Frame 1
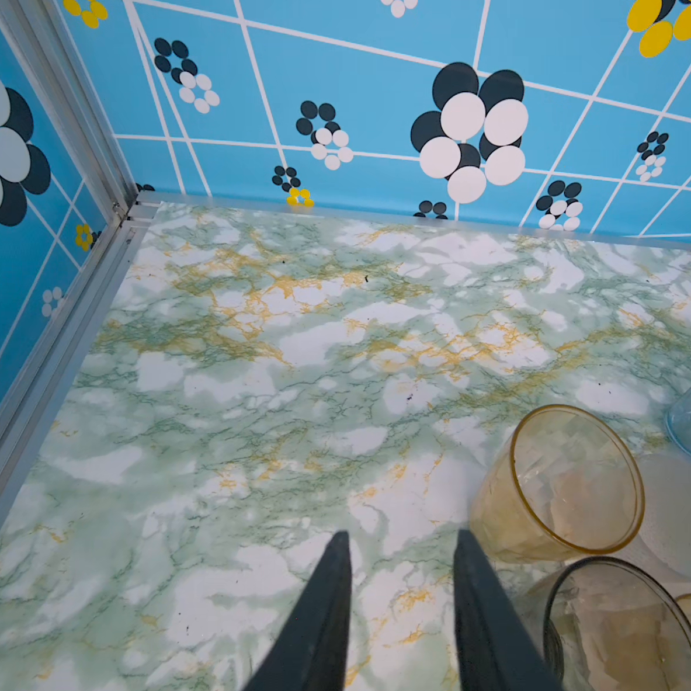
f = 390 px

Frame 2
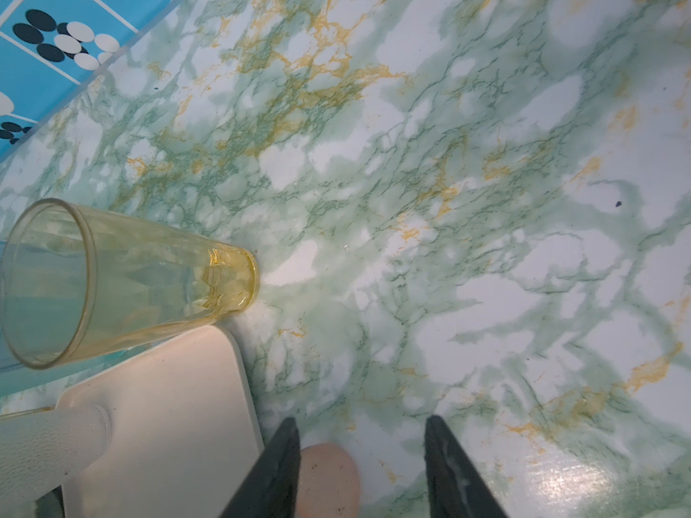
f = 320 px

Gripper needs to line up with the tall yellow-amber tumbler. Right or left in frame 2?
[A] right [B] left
[B] left
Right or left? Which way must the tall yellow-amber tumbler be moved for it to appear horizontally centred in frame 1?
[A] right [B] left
[B] left
